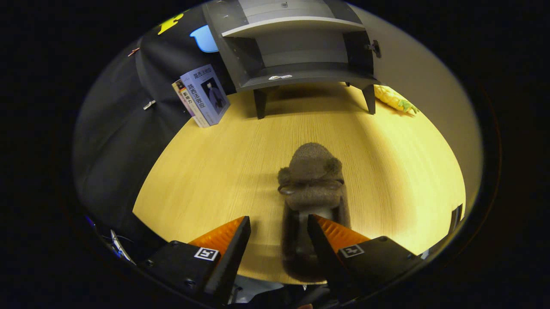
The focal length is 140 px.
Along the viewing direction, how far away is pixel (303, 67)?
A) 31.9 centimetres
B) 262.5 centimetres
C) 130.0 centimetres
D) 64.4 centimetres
A
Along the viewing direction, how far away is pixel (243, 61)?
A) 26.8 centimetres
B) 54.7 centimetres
A
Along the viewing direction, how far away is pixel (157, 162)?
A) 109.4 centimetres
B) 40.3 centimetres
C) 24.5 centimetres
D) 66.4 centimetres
B
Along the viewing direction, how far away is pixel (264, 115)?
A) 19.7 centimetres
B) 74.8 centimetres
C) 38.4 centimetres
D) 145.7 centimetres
C
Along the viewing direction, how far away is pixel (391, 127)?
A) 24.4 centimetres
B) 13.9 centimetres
A
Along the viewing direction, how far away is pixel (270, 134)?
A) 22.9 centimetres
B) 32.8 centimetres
B
